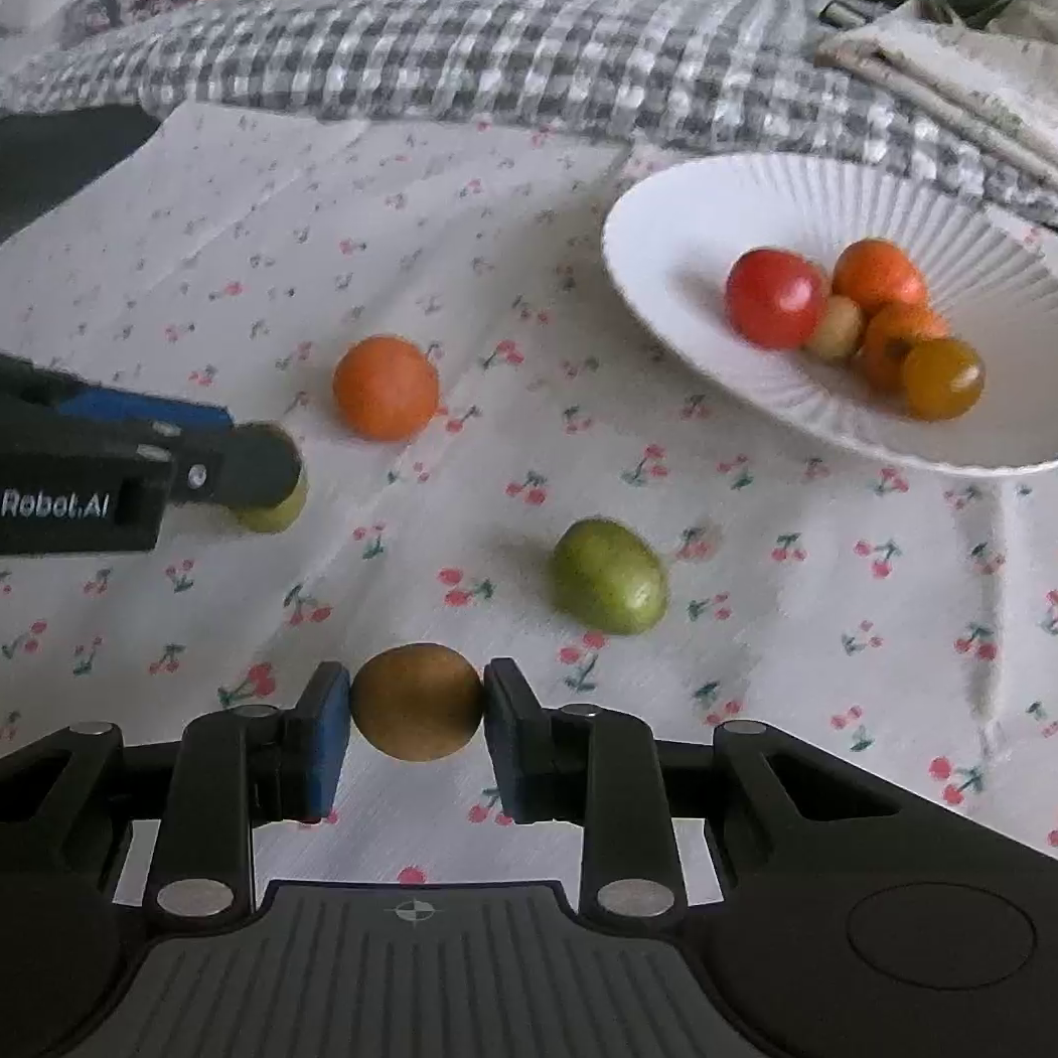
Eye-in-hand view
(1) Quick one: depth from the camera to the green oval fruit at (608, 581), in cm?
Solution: Maybe 19.2 centimeters.
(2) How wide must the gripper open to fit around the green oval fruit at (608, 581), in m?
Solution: I'd estimate 0.035 meters.
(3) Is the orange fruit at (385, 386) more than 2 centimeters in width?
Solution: Yep.
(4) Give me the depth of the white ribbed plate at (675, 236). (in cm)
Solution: Estimated at 28.8 centimeters.
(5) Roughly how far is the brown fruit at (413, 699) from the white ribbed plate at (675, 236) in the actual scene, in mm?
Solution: roughly 240 millimeters
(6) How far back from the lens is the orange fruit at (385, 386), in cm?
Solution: Roughly 25.1 centimeters from the viewpoint.
